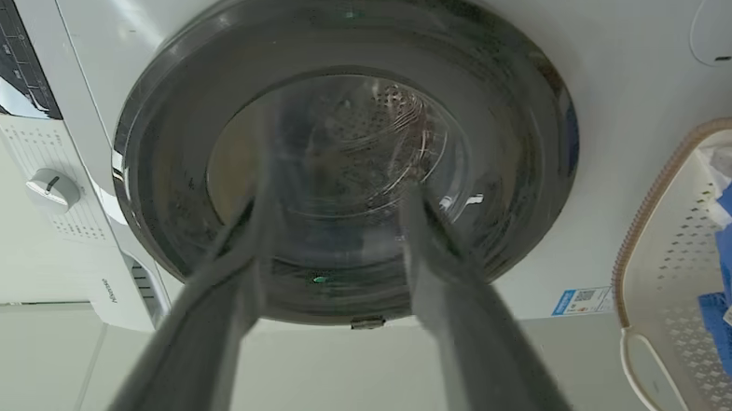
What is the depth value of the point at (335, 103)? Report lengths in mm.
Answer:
494 millimetres.
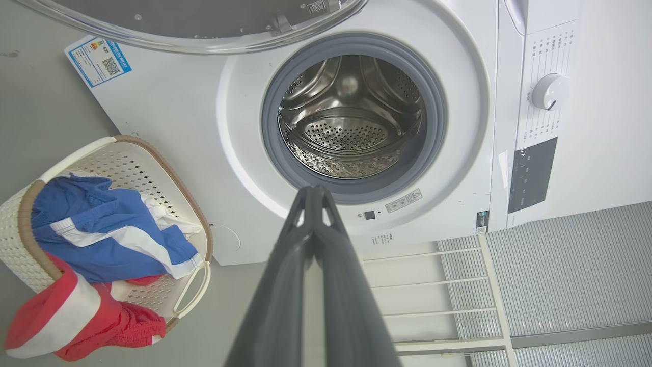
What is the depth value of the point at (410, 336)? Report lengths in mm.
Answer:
1846 millimetres.
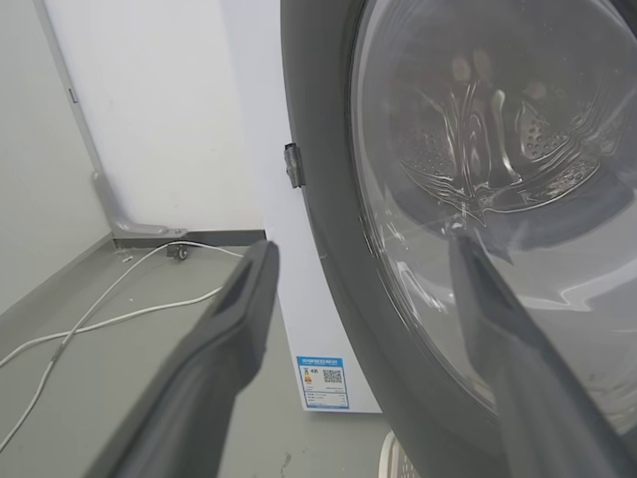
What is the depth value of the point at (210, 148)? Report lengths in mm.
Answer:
1167 millimetres.
